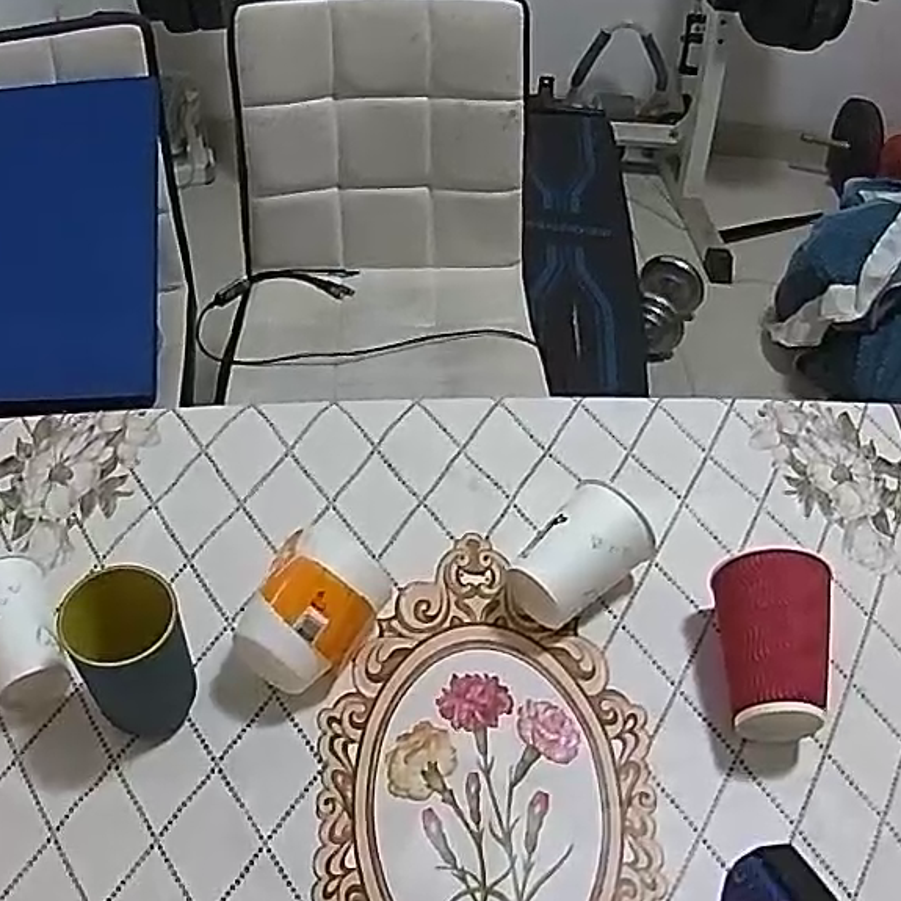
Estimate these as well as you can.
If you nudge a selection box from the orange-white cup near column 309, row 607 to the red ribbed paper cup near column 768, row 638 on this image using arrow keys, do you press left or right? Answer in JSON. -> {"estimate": "right"}
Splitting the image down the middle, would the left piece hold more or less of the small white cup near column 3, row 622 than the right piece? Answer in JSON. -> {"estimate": "more"}
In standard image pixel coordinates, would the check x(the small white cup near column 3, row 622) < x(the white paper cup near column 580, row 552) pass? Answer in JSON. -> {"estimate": "yes"}
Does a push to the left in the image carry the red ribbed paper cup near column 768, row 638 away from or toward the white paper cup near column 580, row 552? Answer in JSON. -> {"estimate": "toward"}
